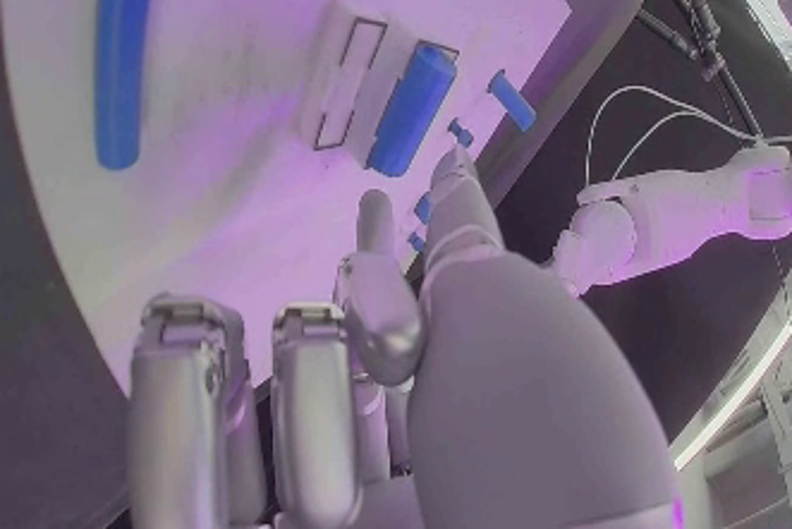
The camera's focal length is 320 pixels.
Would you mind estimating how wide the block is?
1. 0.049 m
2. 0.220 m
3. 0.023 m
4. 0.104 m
3. 0.023 m
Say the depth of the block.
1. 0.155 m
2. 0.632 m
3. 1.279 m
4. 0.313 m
1. 0.155 m
